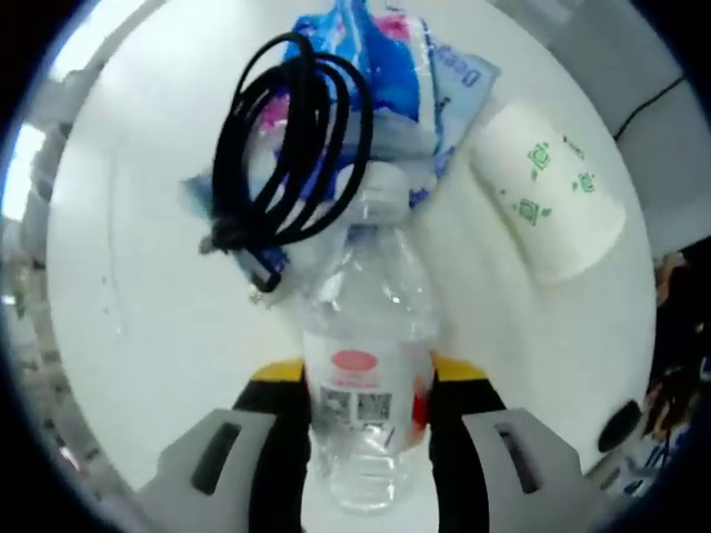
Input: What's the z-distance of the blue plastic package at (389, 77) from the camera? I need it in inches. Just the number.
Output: 4.4
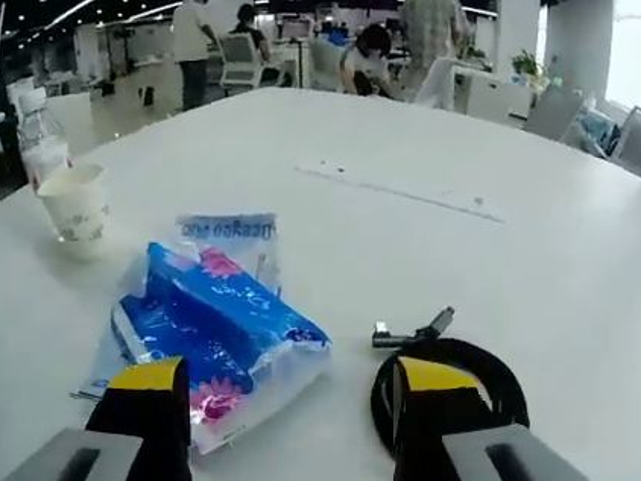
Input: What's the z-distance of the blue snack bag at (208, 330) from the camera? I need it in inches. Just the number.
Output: 6.6
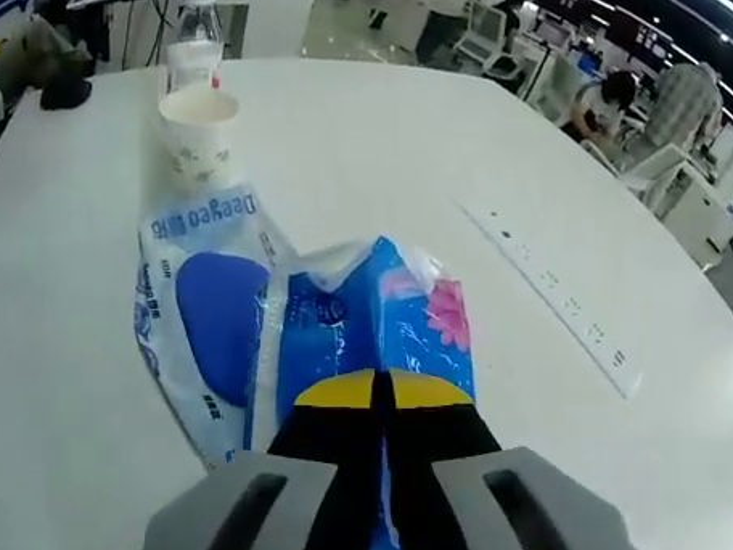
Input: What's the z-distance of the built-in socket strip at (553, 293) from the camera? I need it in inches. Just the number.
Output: 12.8
